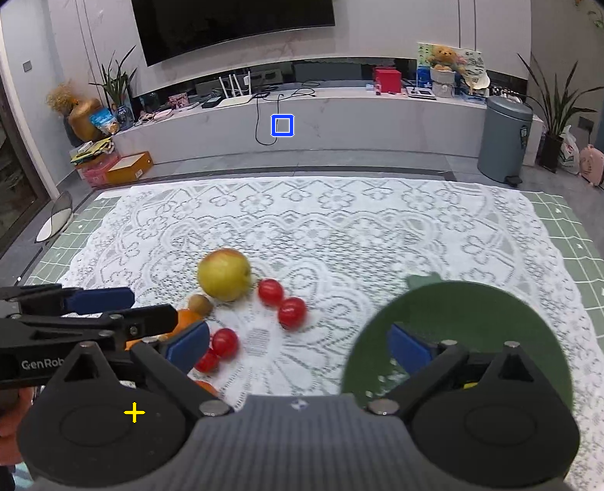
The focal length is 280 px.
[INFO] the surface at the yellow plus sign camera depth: 4.5 centimetres.
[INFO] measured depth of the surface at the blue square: 150.6 centimetres.
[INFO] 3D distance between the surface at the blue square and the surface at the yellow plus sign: 162.0 centimetres.
